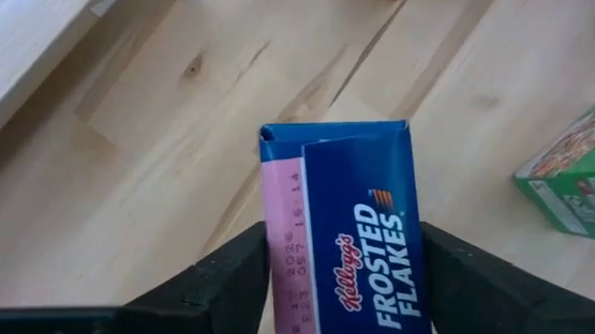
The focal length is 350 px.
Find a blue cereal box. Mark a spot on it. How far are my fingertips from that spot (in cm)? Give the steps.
Where the fingertips would meet: at (342, 236), depth ≈ 11.0 cm
Blue cereal box: at (344, 232), depth ≈ 8.6 cm
Ahead = object depth - fingertip depth = 8.6 - 11.0 = -2.4 cm
Right of the fingertips ≈ -0.2 cm
Down from the fingertips ≈ -0.5 cm
Straight-line distance = sqrt(ahead^2 + right^2 + down^2) = sqrt((-2.4)^2 + (-0.2)^2 + (-0.5)^2) = 2.5 cm
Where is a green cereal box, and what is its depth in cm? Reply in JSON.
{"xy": [584, 179], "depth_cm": 14.9}
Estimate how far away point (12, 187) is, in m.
0.21
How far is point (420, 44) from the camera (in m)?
0.21
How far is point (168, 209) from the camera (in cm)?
21.2
